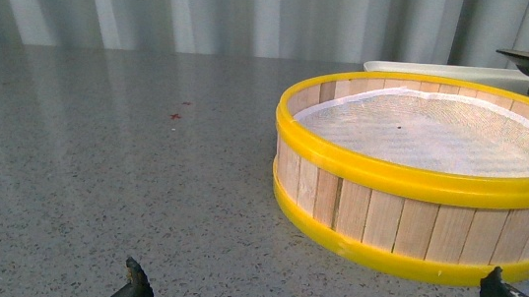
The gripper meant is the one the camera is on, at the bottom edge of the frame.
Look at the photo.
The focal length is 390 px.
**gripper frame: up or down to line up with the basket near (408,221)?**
Down

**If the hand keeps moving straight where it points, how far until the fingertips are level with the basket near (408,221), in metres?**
0.098 m

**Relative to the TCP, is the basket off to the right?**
Yep

